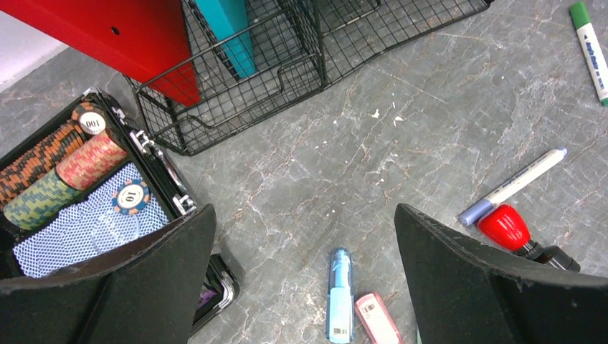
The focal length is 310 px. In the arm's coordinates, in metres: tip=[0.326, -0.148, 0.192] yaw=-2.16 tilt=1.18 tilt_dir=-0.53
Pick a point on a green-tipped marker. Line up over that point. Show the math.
Green-tipped marker: pixel (586, 32)
Where the gripper would land: (334, 241)
Offset right in the picture ≈ 0.278 m
Offset up in the picture ≈ 0.212 m
Picture right, in the arm's axes = (cos(yaw), sin(yaw)) = (cos(-2.16), sin(-2.16)) = (-0.556, -0.831)
Picture up, in the arm's axes = (-sin(yaw), cos(yaw)) = (0.831, -0.556)
Move = offset right × picture right + offset up × picture up = 0.278 × (-0.556, -0.831) + 0.212 × (0.831, -0.556) = (0.022, -0.349) m
Target = tip + move = (0.326, -0.148) + (0.022, -0.349) = (0.348, -0.497) m
Distance to move = √(0.022² + (-0.349)²) = 0.350 m
Already lined up (within 0.02 m)? 0.350 ≥ 0.02, so no
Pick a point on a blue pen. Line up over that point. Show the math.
Blue pen: pixel (340, 290)
Where the gripper would land: (334, 241)
Offset right in the picture ≈ 0.006 m
Offset up in the picture ≈ -0.047 m
Picture right, in the arm's axes = (cos(yaw), sin(yaw)) = (cos(-2.16), sin(-2.16)) = (-0.556, -0.831)
Picture up, in the arm's axes = (-sin(yaw), cos(yaw)) = (0.831, -0.556)
Move = offset right × picture right + offset up × picture up = 0.006 × (-0.556, -0.831) + (-0.047) × (0.831, -0.556) = (-0.042, 0.021) m
Target = tip + move = (0.326, -0.148) + (-0.042, 0.021) = (0.284, -0.127) m
Distance to move = √((-0.042)² + 0.021²) = 0.047 m
Already lined up (within 0.02 m)? 0.047 ≥ 0.02, so no
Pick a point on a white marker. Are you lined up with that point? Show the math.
White marker: pixel (553, 155)
Where the gripper would land: (334, 241)
Offset right in the picture ≈ 0.218 m
Offset up in the picture ≈ 0.076 m
Picture right, in the arm's axes = (cos(yaw), sin(yaw)) = (cos(-2.16), sin(-2.16)) = (-0.556, -0.831)
Picture up, in the arm's axes = (-sin(yaw), cos(yaw)) = (0.831, -0.556)
Move = offset right × picture right + offset up × picture up = 0.218 × (-0.556, -0.831) + 0.076 × (0.831, -0.556) = (-0.058, -0.223) m
Target = tip + move = (0.326, -0.148) + (-0.058, -0.223) = (0.268, -0.371) m
Distance to move = √((-0.058)² + (-0.223)²) = 0.230 m
Lined up (within 0.02 m)? 0.230 ≥ 0.02, so no
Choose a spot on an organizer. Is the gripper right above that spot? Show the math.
Organizer: pixel (317, 37)
Where the gripper would land: (334, 241)
Offset right in the picture ≈ -0.002 m
Offset up in the picture ≈ 0.174 m
Picture right, in the arm's axes = (cos(yaw), sin(yaw)) = (cos(-2.16), sin(-2.16)) = (-0.556, -0.831)
Picture up, in the arm's axes = (-sin(yaw), cos(yaw)) = (0.831, -0.556)
Move = offset right × picture right + offset up × picture up = -0.002 × (-0.556, -0.831) + 0.174 × (0.831, -0.556) = (0.146, -0.095) m
Target = tip + move = (0.326, -0.148) + (0.146, -0.095) = (0.472, -0.243) m
Distance to move = √(0.146² + (-0.095)²) = 0.174 m
Lined up (within 0.02 m)? 0.174 ≥ 0.02, so no
